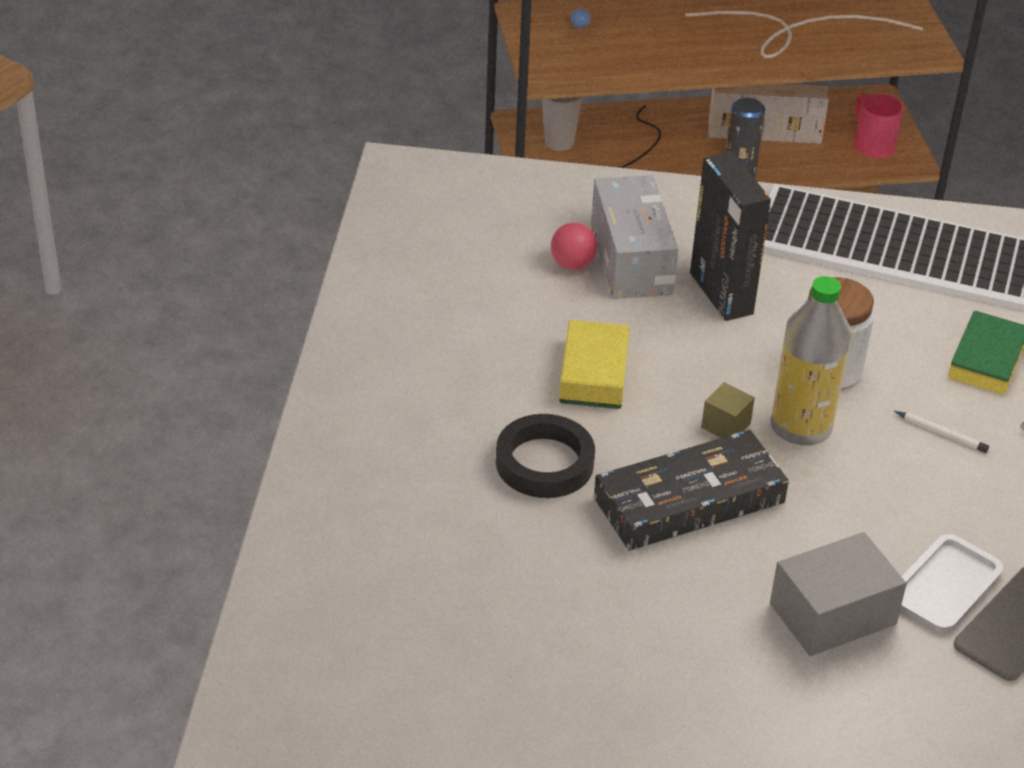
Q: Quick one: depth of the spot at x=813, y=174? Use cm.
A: 329 centimetres
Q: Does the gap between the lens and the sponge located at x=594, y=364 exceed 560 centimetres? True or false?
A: False
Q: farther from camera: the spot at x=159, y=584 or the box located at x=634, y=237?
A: The spot at x=159, y=584
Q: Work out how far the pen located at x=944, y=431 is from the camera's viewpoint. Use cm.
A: 224 centimetres
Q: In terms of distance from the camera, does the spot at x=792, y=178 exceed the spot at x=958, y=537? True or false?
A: True
